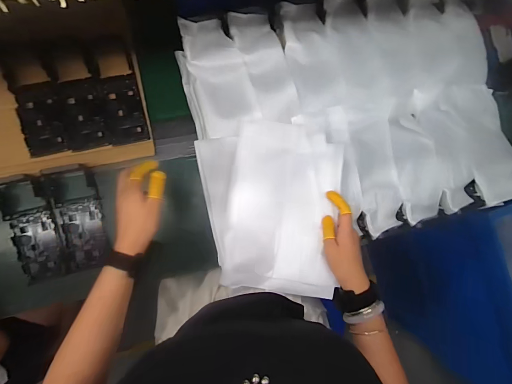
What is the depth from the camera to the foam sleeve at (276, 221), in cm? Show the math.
Opposite edges: (283, 123), (283, 294)
Real size across the view: about 29.0 cm
Size in the image = 294 - 123 = 171 px
Focal length: about 290 px
Distance from the camera = focal length * real size / size in the image = 290 * 29.0 / 171 = 49.2 cm
